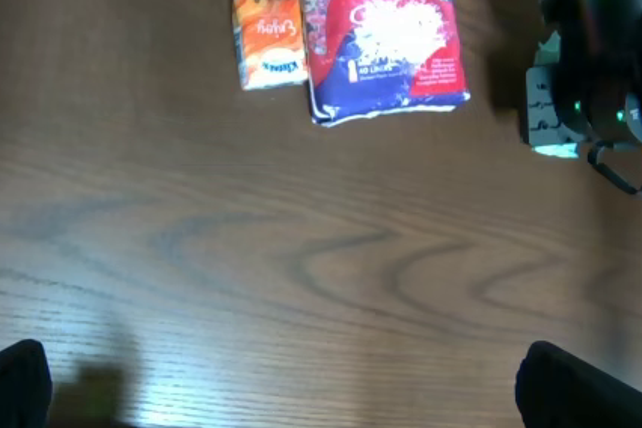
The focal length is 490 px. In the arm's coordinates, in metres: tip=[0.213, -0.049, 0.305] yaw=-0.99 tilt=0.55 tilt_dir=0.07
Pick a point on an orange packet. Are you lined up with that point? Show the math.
Orange packet: pixel (267, 14)
Spot straight below the gripper: (167, 239)
Error right in the picture: about 0.071 m
Error up in the picture: about 0.182 m
Picture right, in the arm's axes = (cos(yaw), sin(yaw)) = (cos(-0.99), sin(-0.99)) = (0.549, -0.836)
Picture up, in the arm's axes = (-sin(yaw), cos(yaw)) = (0.836, 0.549)
Move = error right * picture right + error up * picture up = 0.071 * (0.549, -0.836) + 0.182 * (0.836, 0.549) = (0.191, 0.041) m
New position = tip + move = (0.213, -0.049) + (0.191, 0.041) = (0.404, -0.008) m
Distance to move = sqrt(0.191^2 + 0.041^2) = 0.195 m
Lined up (within 0.02 m)? 0.195 >= 0.02, so no
